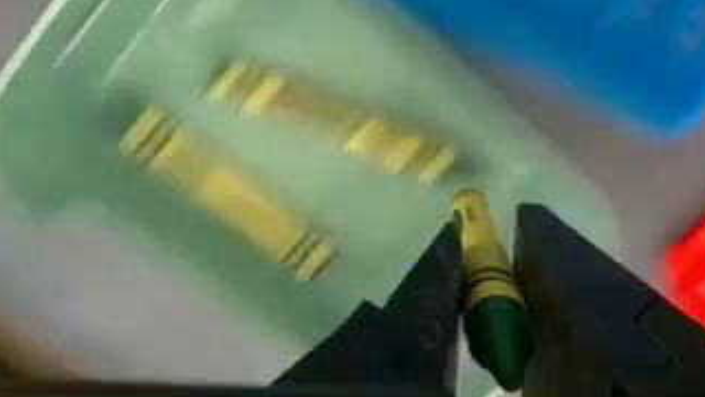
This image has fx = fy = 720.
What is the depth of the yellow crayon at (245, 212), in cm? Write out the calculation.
Physical span ≈ 7.9 cm
Opposite edges: (133, 124), (318, 269)
Span in the image = √((318 − 133)² + (269 − 124)²) = 235 px
Depth = focal length × physical span ÷ span in the image = 720 × 7.9 ÷ 235 = 24.2 cm
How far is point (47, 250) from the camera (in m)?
0.25
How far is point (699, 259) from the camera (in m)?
0.24
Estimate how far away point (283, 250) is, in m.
0.24
